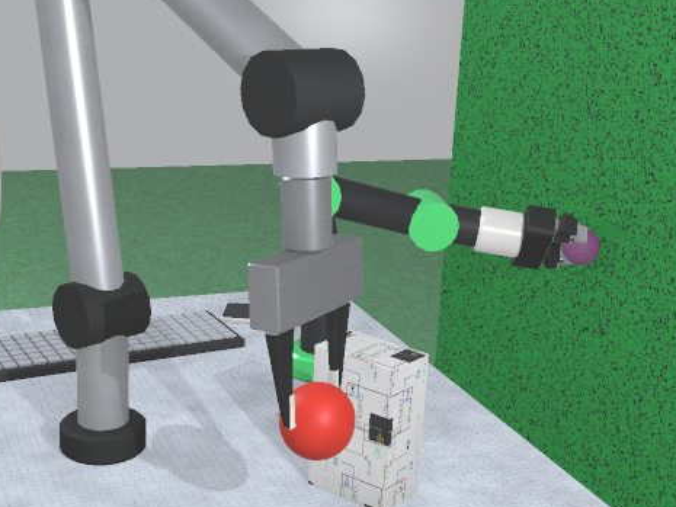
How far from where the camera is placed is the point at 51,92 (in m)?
1.25

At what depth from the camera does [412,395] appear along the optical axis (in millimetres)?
1221

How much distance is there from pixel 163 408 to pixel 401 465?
364mm

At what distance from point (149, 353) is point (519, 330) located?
59.1cm

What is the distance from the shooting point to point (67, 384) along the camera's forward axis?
152.2 cm

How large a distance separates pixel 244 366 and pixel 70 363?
0.23 meters

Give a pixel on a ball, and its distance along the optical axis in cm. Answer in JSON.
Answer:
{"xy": [582, 250], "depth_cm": 158.9}

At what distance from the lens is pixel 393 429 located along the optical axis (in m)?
1.21

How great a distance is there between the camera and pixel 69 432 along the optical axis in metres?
1.31

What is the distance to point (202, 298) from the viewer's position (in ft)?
6.16

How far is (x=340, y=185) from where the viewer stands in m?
1.52

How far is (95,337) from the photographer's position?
1.27m

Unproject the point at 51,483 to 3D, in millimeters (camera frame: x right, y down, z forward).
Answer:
(-305, 245, 1265)

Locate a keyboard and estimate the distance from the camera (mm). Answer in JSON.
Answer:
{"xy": [60, 359], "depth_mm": 1557}

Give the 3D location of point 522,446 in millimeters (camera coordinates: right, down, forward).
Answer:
(224, 235, 1400)

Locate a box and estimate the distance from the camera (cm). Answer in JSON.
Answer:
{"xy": [380, 422], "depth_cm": 120.4}
